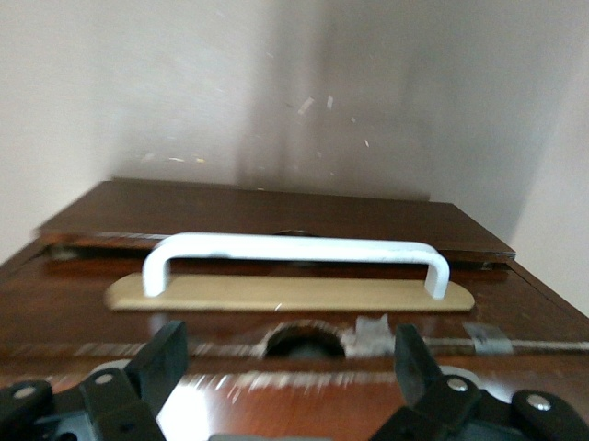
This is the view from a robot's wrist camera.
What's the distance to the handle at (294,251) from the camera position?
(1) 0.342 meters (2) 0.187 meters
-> 2
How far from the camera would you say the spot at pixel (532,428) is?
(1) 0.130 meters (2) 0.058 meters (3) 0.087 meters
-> 3
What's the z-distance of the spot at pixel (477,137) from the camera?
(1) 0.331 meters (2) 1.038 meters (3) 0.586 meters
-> 1
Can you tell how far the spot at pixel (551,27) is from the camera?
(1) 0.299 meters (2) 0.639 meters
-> 1
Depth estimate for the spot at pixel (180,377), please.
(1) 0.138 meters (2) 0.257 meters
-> 1
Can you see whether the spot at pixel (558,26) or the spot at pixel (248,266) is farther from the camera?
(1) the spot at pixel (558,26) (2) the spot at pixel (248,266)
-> 1
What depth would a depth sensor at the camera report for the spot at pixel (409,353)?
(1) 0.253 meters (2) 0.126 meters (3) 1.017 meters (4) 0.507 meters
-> 2
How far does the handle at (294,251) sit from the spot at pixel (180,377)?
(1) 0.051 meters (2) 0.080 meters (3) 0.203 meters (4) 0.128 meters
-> 2
